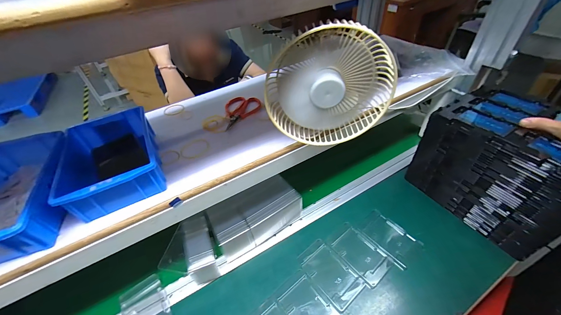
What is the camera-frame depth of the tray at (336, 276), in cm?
49.0
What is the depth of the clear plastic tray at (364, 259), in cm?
51.4
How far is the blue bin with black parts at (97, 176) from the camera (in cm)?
40.6
